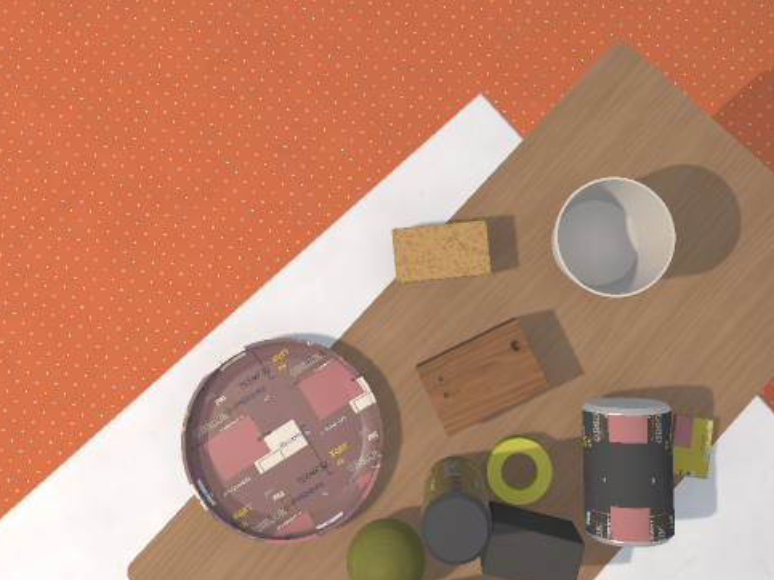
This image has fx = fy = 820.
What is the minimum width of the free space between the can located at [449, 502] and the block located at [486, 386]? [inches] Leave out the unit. 1
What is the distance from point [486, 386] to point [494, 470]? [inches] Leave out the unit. 3
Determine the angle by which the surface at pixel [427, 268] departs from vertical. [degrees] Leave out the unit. 90
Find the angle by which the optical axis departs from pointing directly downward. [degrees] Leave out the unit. 4
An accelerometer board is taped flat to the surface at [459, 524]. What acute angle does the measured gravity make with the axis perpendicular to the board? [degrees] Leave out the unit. 0
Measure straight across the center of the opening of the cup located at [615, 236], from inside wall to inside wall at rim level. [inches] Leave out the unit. 4
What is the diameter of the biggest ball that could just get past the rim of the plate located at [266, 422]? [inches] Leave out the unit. 7
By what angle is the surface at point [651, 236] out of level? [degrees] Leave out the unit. 84
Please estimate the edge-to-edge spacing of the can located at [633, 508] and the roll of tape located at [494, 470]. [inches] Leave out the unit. 1
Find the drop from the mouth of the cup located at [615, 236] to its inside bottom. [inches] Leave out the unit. 3
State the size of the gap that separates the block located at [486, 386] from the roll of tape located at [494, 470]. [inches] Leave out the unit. 1
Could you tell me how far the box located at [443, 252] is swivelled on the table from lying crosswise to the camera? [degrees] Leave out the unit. 5
